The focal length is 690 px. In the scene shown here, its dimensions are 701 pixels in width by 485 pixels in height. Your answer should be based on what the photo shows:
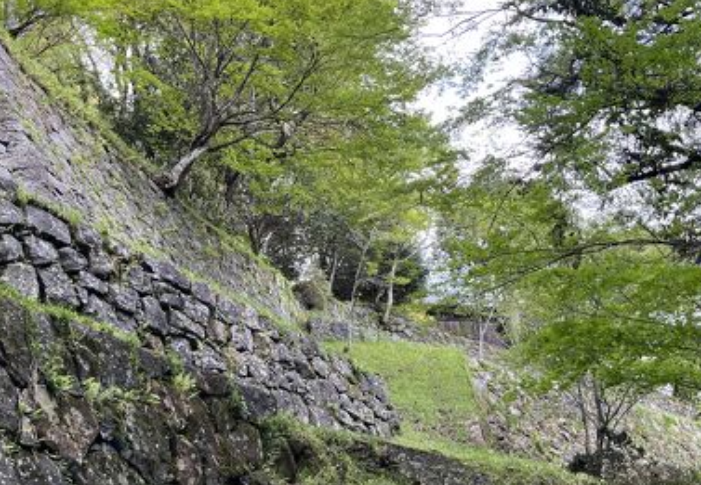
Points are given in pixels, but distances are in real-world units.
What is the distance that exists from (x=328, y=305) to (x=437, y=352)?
4.12m

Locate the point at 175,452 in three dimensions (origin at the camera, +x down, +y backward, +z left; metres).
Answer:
(2.06, -6.62, 1.72)

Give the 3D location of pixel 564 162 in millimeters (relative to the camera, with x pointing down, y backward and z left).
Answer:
(-742, -6700, -1976)

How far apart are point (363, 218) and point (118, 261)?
1146 cm

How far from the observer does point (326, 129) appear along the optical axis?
14.4m

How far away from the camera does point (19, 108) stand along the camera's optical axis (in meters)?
9.52

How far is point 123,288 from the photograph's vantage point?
8.34 m

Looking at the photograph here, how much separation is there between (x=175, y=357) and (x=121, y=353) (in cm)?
97

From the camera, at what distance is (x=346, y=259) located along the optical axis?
26963mm

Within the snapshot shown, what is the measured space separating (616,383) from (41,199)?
611 cm

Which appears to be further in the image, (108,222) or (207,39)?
(207,39)

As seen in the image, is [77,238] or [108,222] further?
[108,222]

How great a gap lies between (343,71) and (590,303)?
7127mm

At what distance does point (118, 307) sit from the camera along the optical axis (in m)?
8.08

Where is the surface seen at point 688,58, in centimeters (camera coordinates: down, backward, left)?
(-135, -539, -248)

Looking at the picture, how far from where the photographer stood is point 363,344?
70.7 feet

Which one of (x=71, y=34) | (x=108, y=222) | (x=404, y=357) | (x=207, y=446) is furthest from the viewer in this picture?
(x=404, y=357)

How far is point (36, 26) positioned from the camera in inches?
594

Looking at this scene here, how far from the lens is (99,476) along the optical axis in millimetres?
5572

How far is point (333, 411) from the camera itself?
12.9 m

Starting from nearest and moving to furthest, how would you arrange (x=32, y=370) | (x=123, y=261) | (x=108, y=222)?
(x=32, y=370), (x=123, y=261), (x=108, y=222)

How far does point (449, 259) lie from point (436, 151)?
5.13 feet
